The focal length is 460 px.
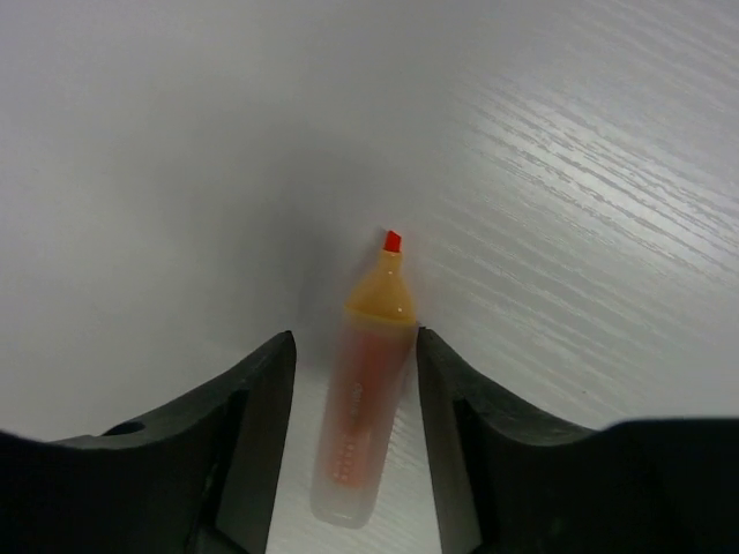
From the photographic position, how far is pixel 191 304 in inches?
6.37

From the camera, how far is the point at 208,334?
0.164 meters

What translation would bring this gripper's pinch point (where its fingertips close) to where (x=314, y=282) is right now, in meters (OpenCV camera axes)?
(-0.014, -0.019, 0.007)

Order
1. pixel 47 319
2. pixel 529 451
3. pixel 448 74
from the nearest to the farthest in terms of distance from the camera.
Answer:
pixel 529 451
pixel 448 74
pixel 47 319

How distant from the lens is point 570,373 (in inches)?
6.07

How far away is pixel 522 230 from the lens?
146 mm

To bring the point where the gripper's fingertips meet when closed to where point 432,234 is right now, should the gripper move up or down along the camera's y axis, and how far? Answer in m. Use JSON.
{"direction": "up", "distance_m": 0.034}

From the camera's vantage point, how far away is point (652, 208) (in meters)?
0.141

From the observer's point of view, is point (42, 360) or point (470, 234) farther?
point (42, 360)

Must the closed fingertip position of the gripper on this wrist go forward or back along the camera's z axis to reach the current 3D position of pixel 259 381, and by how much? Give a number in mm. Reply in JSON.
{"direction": "back", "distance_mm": 47}

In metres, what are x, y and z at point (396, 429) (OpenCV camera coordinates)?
(0.009, 0.054, 0.164)

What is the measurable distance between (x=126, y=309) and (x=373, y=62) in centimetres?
12.1

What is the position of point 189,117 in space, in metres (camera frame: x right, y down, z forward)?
(-0.060, -0.054, 0.149)

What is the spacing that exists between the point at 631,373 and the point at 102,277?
18.7 cm

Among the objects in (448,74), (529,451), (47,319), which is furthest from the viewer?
(47,319)

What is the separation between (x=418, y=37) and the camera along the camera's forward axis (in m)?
0.137

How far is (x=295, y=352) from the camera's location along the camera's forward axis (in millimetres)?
146

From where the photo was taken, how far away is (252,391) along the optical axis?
0.096 m

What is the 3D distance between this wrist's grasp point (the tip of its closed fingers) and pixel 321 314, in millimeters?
17

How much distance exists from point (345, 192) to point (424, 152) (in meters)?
0.028

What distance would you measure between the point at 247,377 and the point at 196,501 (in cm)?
3.6

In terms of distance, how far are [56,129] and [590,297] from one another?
0.188 meters

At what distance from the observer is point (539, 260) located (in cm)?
14.7

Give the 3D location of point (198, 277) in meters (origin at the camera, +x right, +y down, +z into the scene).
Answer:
(-0.061, -0.001, 0.159)

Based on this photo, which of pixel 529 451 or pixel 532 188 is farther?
pixel 532 188

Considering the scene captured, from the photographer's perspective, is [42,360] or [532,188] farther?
[42,360]
